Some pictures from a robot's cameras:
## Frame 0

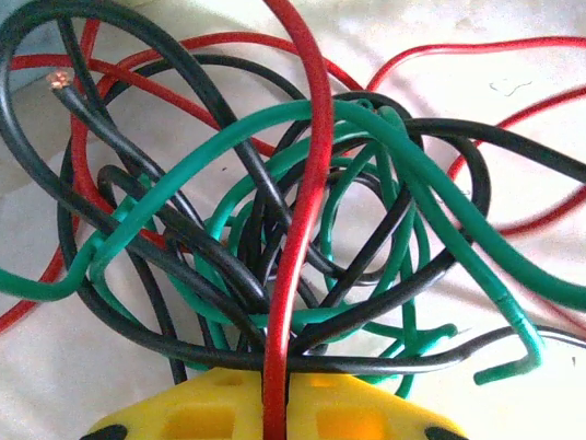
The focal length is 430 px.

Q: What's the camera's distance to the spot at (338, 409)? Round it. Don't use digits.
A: seven centimetres
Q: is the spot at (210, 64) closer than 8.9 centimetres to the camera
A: no
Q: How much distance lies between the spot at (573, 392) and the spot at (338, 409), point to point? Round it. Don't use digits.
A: ten centimetres
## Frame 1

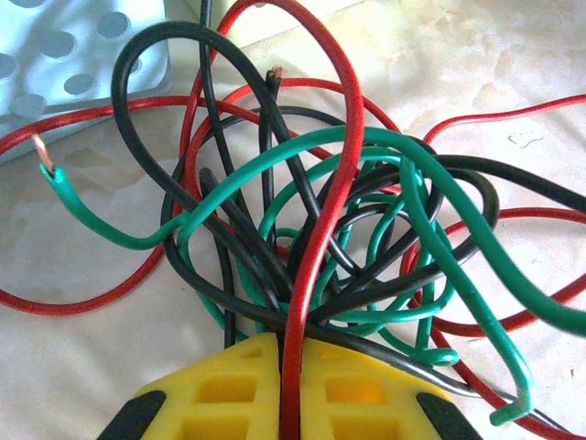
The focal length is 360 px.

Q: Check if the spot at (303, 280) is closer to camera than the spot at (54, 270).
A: yes
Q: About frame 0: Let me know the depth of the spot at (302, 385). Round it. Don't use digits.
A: eight centimetres
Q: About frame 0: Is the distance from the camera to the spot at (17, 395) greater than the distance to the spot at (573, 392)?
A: no
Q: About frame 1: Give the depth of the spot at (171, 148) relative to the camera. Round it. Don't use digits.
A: thirteen centimetres
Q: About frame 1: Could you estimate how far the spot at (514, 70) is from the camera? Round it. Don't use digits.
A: seventeen centimetres
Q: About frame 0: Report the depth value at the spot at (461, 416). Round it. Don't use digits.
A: twelve centimetres
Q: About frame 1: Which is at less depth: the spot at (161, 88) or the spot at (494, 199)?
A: the spot at (494, 199)
